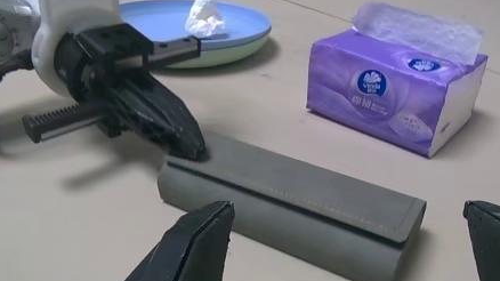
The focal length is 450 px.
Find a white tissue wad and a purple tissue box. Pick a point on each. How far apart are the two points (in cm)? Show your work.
White tissue wad: pixel (446, 39), depth ≈ 34.9 cm
Purple tissue box: pixel (403, 96), depth ≈ 33.5 cm
Offset in the image plane ≈ 6.0 cm
Depth offset = 34.9 - 33.5 = 1.4 cm
Straight-line distance = √(offset in the image plane² + depth offset²) = √(6.0² + 1.4²) = 6.2 cm
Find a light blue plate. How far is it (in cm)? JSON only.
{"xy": [160, 19], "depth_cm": 56.2}
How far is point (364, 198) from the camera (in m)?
0.25
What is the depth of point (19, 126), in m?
0.34
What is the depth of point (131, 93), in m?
0.28
